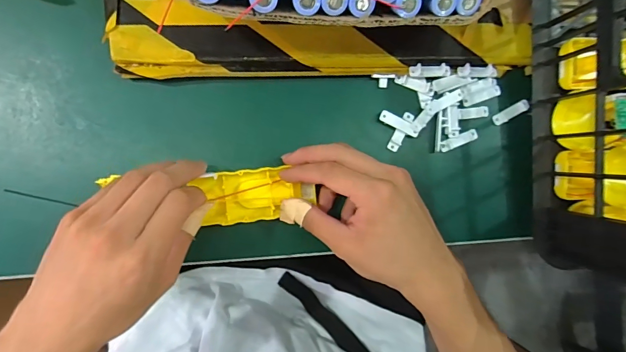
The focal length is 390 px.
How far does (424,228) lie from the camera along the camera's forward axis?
0.928 feet

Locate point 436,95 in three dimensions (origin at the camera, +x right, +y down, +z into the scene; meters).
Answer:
(0.110, -0.072, 0.342)

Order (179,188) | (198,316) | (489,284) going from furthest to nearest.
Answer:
(489,284)
(198,316)
(179,188)

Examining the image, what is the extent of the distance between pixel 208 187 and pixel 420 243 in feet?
0.568

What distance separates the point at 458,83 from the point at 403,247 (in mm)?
161

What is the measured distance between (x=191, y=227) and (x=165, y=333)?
27.1cm

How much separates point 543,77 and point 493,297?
0.994 metres

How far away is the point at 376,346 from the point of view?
486mm

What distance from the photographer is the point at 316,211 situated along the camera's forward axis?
299 mm

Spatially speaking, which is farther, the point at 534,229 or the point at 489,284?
the point at 489,284

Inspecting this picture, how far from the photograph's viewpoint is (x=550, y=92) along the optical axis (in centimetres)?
33.4

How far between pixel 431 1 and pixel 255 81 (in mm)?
150

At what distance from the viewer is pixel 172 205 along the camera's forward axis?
24.3cm

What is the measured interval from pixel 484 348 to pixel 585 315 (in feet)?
3.533

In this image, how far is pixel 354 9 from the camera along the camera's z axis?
0.262 meters

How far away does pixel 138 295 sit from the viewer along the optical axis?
0.236 meters

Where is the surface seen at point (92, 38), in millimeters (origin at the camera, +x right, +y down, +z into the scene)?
(-176, -110, 317)

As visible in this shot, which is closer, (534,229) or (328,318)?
(534,229)

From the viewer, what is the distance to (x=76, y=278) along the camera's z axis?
0.749ft

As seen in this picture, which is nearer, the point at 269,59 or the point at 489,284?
the point at 269,59

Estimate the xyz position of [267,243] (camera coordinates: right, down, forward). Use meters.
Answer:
(-0.039, 0.058, 0.334)

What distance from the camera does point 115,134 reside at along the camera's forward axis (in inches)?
12.65

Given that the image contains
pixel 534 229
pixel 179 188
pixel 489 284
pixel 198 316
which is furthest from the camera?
pixel 489 284
